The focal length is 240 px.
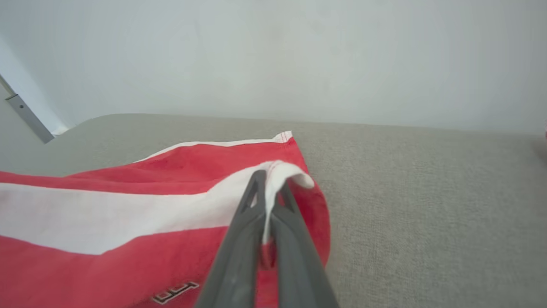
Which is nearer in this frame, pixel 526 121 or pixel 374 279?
pixel 374 279

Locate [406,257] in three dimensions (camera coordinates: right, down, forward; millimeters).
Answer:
(105, 81, 177)

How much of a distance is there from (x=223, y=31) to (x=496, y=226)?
1.760 ft

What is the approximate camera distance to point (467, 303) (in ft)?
0.48

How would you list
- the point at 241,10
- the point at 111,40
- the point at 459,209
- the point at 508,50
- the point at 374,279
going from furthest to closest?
1. the point at 111,40
2. the point at 241,10
3. the point at 508,50
4. the point at 459,209
5. the point at 374,279

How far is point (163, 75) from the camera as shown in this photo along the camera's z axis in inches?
24.87

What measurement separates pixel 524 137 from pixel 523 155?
56 millimetres

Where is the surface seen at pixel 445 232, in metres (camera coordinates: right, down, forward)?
(0.145, 0.065, 0.189)

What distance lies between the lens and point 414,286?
0.16 m

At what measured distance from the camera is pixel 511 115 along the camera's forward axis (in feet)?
1.31

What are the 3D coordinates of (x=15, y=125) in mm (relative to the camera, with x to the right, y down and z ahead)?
(-1026, -116, 909)

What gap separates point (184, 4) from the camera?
50.3 centimetres

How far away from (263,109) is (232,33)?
0.567 ft

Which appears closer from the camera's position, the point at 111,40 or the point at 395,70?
the point at 395,70

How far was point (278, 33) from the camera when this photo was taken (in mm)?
471

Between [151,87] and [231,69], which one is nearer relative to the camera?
[231,69]

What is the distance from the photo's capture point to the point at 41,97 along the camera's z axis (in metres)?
0.90

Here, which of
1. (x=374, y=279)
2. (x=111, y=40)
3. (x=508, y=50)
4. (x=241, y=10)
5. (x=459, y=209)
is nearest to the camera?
(x=374, y=279)

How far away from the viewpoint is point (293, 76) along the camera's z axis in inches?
20.07

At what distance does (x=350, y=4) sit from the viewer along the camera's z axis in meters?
0.40

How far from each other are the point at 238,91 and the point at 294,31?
18.9cm

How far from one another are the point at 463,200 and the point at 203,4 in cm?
54.4

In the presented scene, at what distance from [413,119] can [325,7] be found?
0.27 metres
